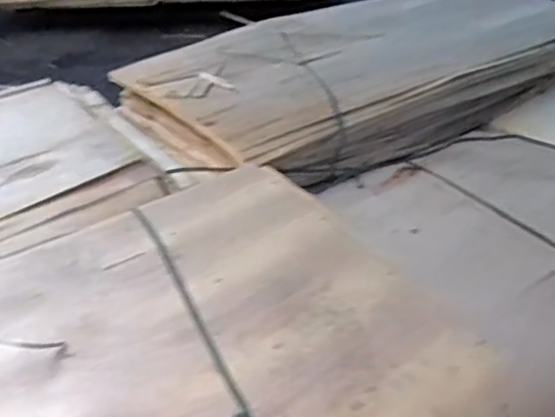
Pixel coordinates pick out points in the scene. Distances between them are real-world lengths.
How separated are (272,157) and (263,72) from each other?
34.4 cm

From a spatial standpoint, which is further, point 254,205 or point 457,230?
point 457,230

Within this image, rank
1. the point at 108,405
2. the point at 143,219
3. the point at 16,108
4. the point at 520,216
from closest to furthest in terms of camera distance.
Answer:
the point at 108,405
the point at 143,219
the point at 520,216
the point at 16,108

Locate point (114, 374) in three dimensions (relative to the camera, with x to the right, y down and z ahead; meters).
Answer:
(-0.199, 0.202, 0.732)

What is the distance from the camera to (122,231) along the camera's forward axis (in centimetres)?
94.7

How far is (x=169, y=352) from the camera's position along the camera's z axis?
2.449 ft

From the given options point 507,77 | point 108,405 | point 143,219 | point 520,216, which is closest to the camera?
point 108,405

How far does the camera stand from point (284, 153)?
127.2 centimetres

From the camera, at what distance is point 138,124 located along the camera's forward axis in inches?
63.11

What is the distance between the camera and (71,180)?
1.120 meters

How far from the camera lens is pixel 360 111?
4.668 feet

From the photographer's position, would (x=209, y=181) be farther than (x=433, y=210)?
No

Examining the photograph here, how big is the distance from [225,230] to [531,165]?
75.2 centimetres

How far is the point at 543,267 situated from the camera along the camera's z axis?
1070mm

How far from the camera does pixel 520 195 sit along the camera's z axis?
4.163ft

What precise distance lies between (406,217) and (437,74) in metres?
0.575

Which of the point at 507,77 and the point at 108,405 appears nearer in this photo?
the point at 108,405

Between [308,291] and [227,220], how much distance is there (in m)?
0.201

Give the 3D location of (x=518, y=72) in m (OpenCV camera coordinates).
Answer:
(0.662, -0.373, 1.764)

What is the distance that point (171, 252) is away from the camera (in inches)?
35.69

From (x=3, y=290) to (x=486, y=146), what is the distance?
1.077 m

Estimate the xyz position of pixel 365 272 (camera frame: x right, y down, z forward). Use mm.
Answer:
(123, 90, 875)

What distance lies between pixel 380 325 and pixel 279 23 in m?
1.377
